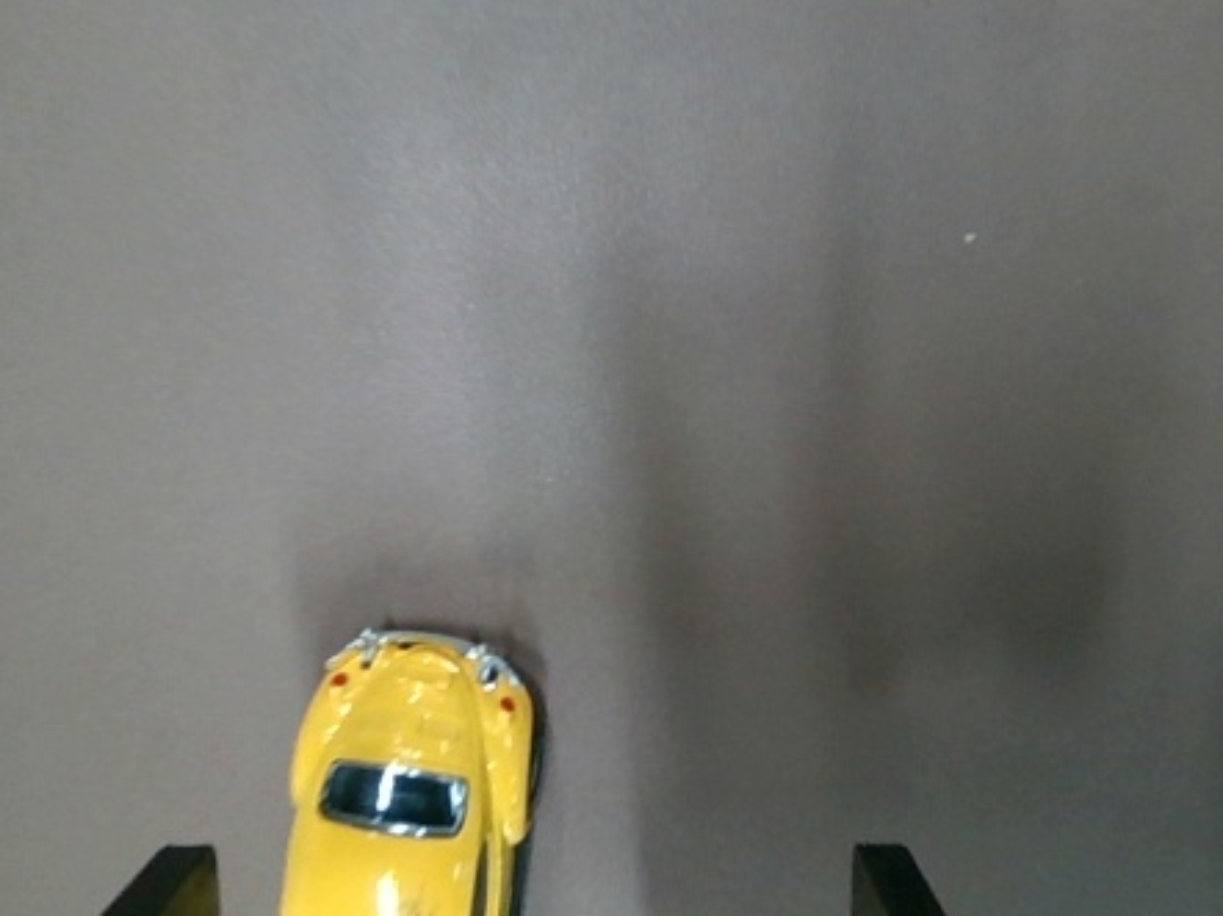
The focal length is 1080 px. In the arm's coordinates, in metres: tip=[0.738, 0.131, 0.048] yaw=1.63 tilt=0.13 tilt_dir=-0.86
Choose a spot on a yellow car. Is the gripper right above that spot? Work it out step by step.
Yellow car: at (416, 765)
Spot straight below the gripper: (583, 720)
Offset right in the image ≈ -0.026 m
Offset up in the image ≈ 0.005 m (measured parallel to the ground, though from here the point appears below the landing spot)
Image right, in the arm's axes = (cos(yaw), sin(yaw)) = (cos(1.63), sin(1.63)) = (-0.059, 0.998)
Image up, in the arm's axes = (-sin(yaw), cos(yaw)) = (-0.998, -0.059)
Move = offset right · image right + offset up · image up = -0.026 · (-0.059, 0.998) + 0.005 · (-0.998, -0.059) = (-0.003, -0.026) m
Target = tip + move = (0.738, 0.131) + (-0.003, -0.026) = (0.735, 0.105) m
Length of the move = √((-0.003)² + (-0.026)²) = 0.026 m
Lined up (within 0.02 m)? 0.026 ≥ 0.02, so no
